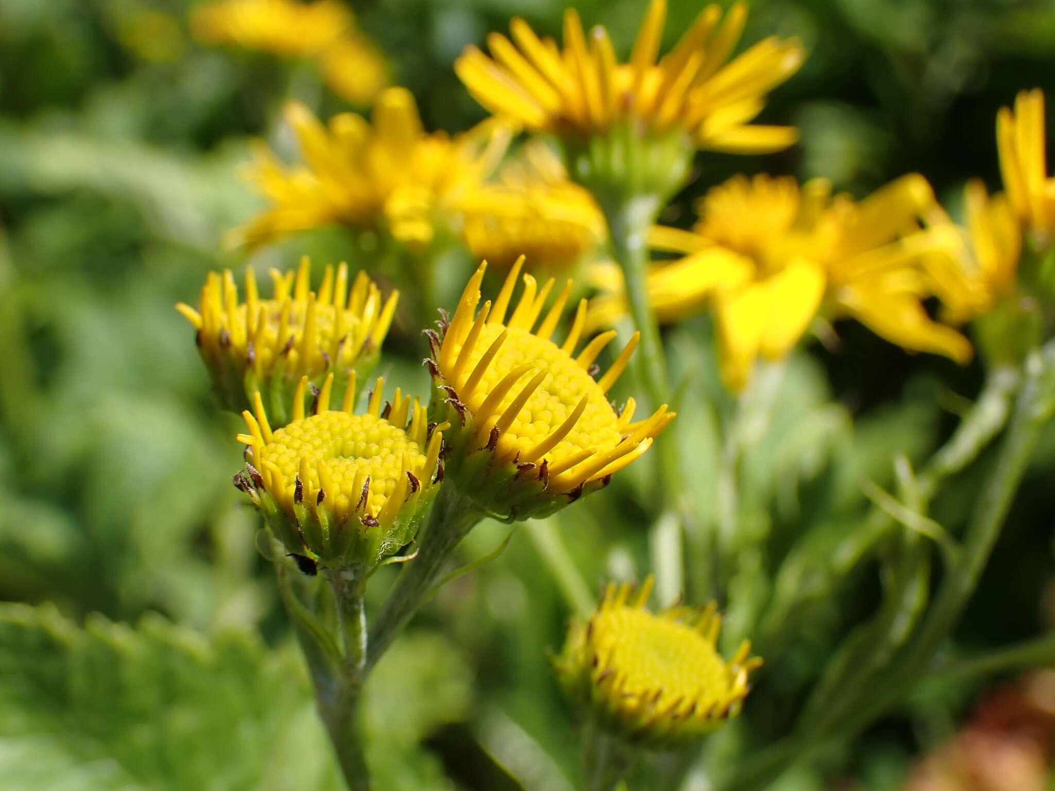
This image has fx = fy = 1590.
**Question:** Looking at this picture, how long is the yellow pollen-covered disc at [544, 397]? Give it in inches. Return JSON.
**Answer:** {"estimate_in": 0.6}

**Question:** From this photo, how wide is the hairy stem at [423, 566]? Give it in inches. Return JSON.
**Answer:** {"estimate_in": 0.1}

**Question:** gripper aperture needed for the yellow disc floret at [534, 398]? Give it in inches. Return JSON.
**Answer:** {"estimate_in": 0.7}

**Question:** In the real world, how wide is the thick green stem at [652, 371]? Give it in inches. Return JSON.
**Answer:** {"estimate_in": 0.1}

**Question:** Camera-to-yellow pollen-covered disc at [544, 397] range? Give it in inches. Return JSON.
**Answer:** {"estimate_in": 5.0}

